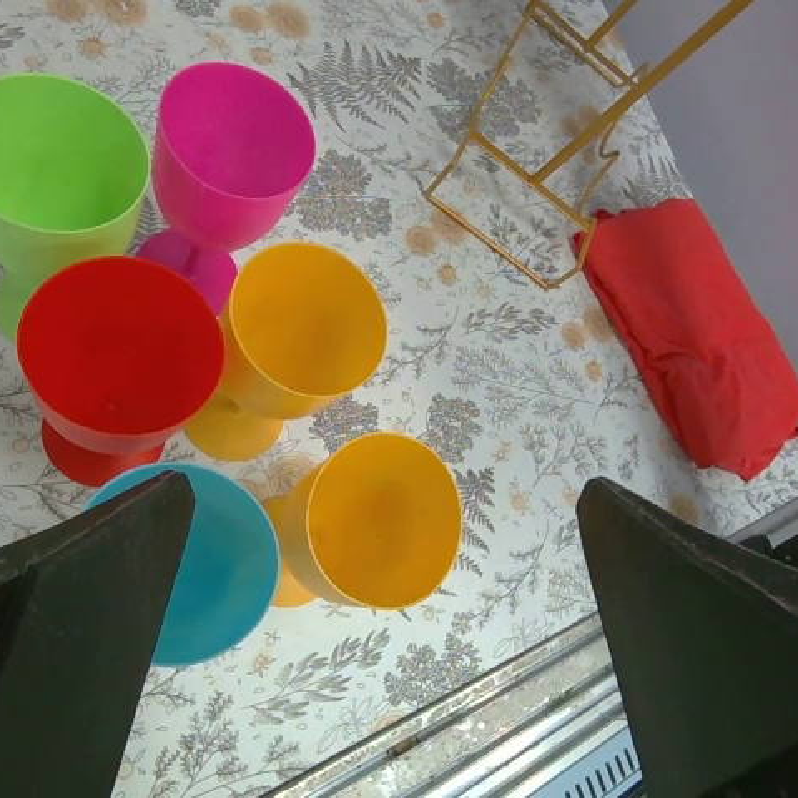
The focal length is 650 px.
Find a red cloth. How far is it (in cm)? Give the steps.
Location: (705, 348)
Edge pixels: (630, 211), (766, 466)
Size in the image = sqrt((766 - 630)**2 + (466 - 211)**2) = 289 px
Actual size ~ 30.8 cm
Distance from the camera = focal length * actual size / size in the image = 650 * 30.8 / 289 = 69.3 cm
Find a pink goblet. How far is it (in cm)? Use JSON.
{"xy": [235, 137], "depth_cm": 38.4}
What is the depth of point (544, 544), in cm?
54.2
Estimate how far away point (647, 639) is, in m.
0.111
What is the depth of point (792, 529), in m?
0.688
